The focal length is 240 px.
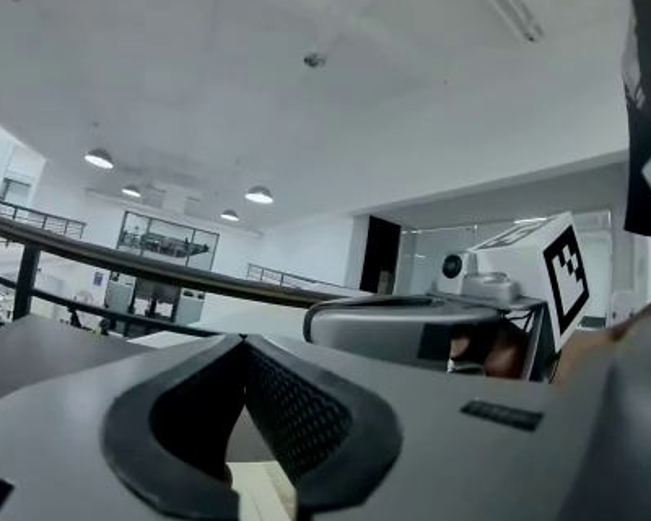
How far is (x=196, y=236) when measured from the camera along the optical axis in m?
5.694

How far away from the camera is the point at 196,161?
5061 mm

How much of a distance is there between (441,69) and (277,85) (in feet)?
7.160

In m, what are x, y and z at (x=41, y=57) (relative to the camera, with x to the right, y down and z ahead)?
(-3.990, -2.983, 1.218)

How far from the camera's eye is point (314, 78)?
9.241ft

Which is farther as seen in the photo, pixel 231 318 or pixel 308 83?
pixel 308 83

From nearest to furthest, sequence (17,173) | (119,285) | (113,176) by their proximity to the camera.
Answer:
1. (17,173)
2. (113,176)
3. (119,285)

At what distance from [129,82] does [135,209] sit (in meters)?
3.295

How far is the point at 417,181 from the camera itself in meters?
3.045

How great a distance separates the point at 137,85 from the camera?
2.569 metres

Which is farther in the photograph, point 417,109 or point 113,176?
point 113,176

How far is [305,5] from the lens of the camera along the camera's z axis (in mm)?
1695

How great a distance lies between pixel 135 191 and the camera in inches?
177.85

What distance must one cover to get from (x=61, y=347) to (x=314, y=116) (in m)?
4.194

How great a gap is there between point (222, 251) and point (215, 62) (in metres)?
4.643

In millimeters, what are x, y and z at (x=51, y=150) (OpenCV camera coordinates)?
(-4798, -1864, 2306)

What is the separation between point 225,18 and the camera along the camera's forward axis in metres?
1.782
